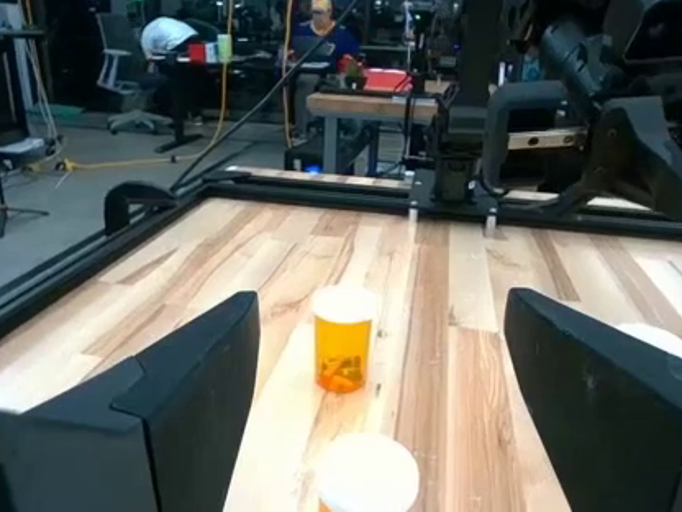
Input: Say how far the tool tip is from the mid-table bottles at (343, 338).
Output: That's about 10.4 inches.
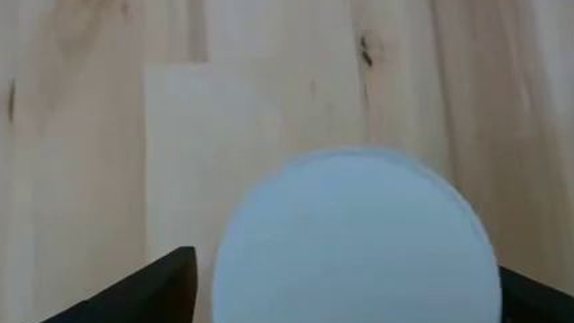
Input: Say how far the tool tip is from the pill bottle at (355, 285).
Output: That's about 1.9 inches.
